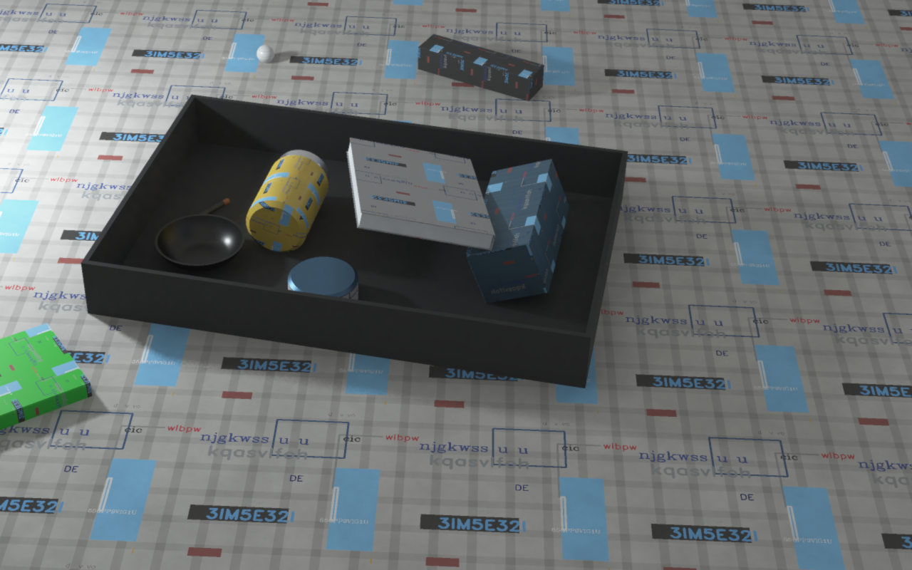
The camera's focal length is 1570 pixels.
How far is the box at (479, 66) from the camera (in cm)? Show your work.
Actual span ≈ 19.5 cm
Edges: (418, 49), (542, 84)
Span in the image = sqrt((542 - 418)^2 + (84 - 49)^2) = 129 px
Depth = focal length * actual span / span in the image = 1570 * 19.5 / 129 = 237.3 cm
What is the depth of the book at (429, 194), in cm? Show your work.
Actual span ≈ 16.7 cm
Edges: (351, 182), (485, 204)
Span in the image = sqrt((485 - 351)^2 + (204 - 182)^2) = 136 px
Depth = focal length * actual span / span in the image = 1570 * 16.7 / 136 = 192.8 cm
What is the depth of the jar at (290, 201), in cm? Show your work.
Actual span ≈ 7.5 cm
Edges: (261, 187), (315, 214)
Span in the image = sqrt((315 - 261)^2 + (214 - 187)^2) = 60 px
Depth = focal length * actual span / span in the image = 1570 * 7.5 / 60 = 196.2 cm
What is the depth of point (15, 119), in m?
2.220
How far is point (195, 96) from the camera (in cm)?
214.1
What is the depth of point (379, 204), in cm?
185.5
